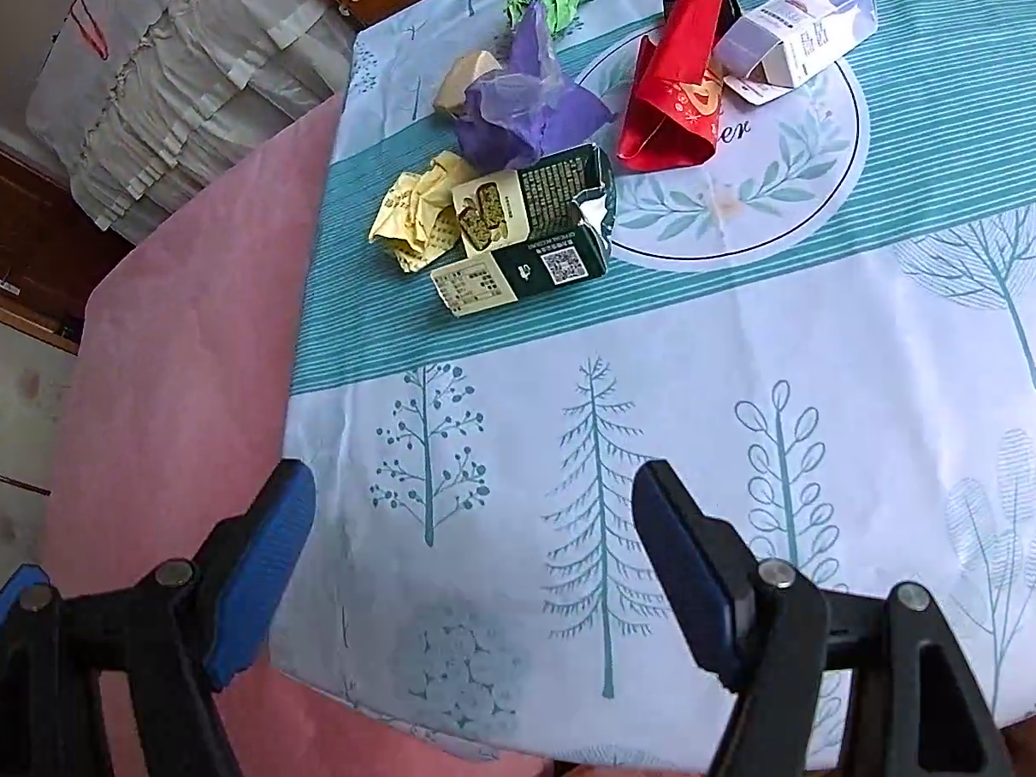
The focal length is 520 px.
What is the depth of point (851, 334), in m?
0.18
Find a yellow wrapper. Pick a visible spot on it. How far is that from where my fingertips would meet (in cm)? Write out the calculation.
Where the fingertips would meet: at (478, 470), depth ≈ 12.9 cm
Yellow wrapper: at (417, 222), depth ≈ 30.4 cm
Ahead = object depth − fingertip depth = 30.4 − 12.9 = 17.5 cm
Right of the fingertips ≈ -3.5 cm
Down from the fingertips ≈ -9.8 cm
Straight-line distance = √(ahead² + right² + down²) = √(17.5² + (-3.5)² + (-9.8)²) = 20.4 cm
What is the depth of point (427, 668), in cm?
23.2
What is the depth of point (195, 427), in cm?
72.8
